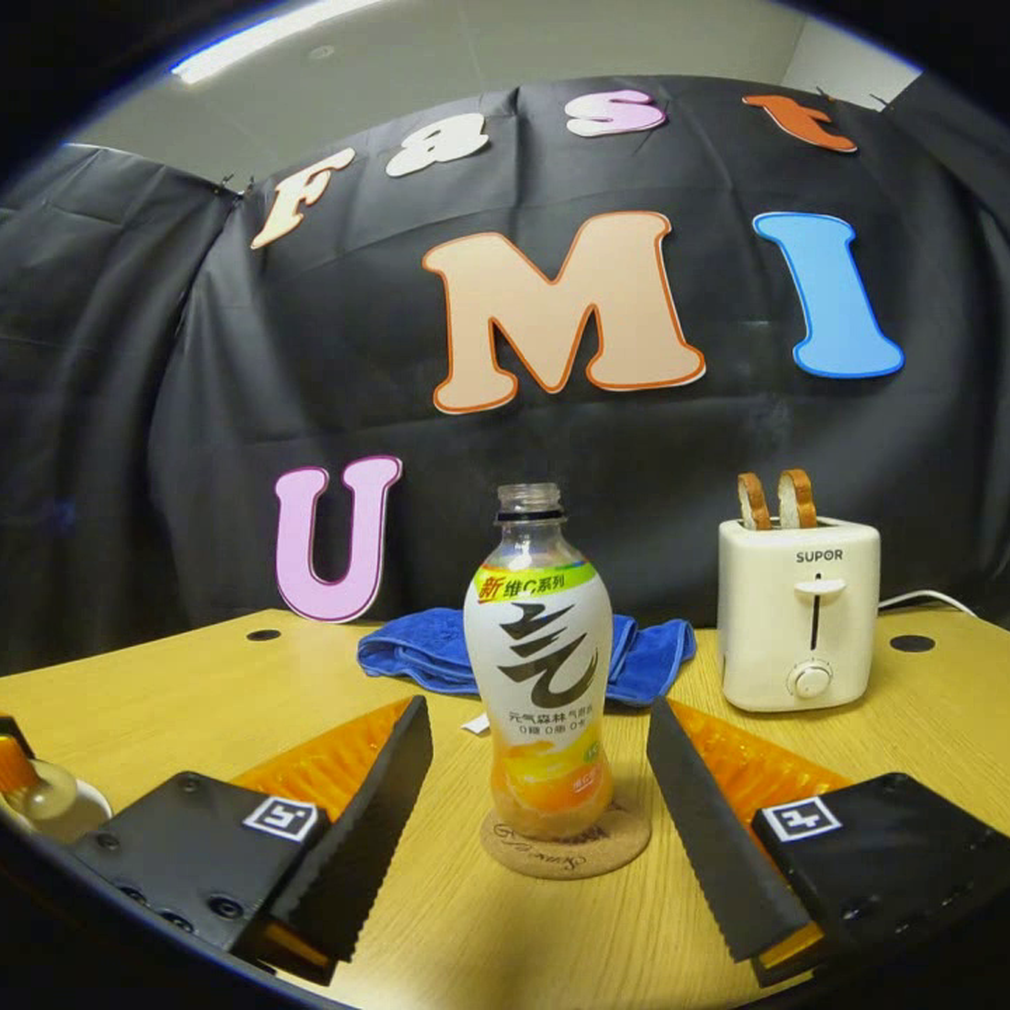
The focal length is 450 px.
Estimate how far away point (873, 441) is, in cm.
59.3
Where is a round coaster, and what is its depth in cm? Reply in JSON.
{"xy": [594, 853], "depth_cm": 18.5}
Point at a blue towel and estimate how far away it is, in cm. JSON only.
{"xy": [413, 650], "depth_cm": 49.2}
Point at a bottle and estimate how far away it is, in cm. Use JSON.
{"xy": [537, 619], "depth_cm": 17.3}
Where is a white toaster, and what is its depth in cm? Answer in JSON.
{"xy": [800, 573], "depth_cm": 30.0}
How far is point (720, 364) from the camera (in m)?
0.667
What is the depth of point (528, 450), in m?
0.748
